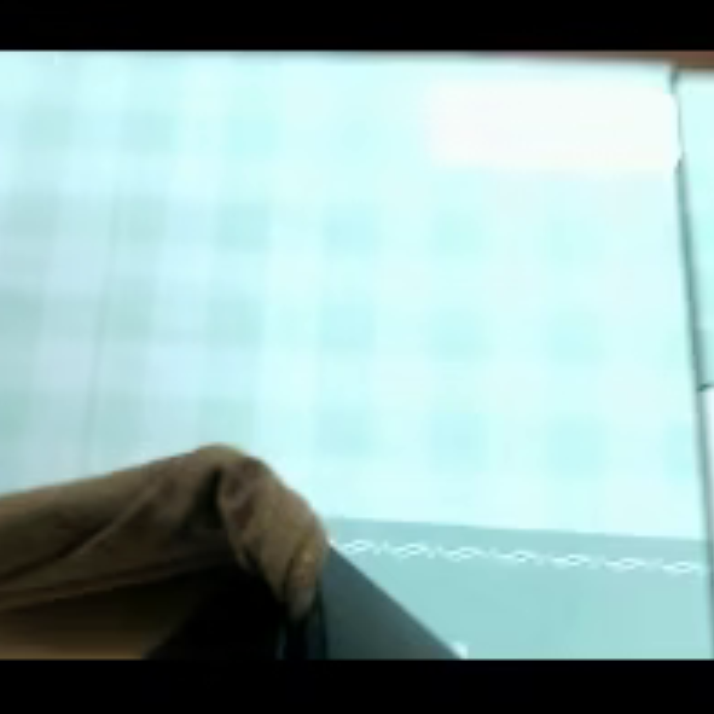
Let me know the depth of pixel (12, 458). roughly 55.2 cm
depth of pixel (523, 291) roughly 62.4 cm
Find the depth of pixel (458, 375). roughly 60.1 cm
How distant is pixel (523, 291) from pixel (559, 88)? roughly 17.7 cm
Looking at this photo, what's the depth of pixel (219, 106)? roughly 65.7 cm
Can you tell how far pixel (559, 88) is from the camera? roughly 68.2 cm
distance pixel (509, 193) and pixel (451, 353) roughly 13.7 cm
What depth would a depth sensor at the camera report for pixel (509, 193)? roughly 64.9 cm
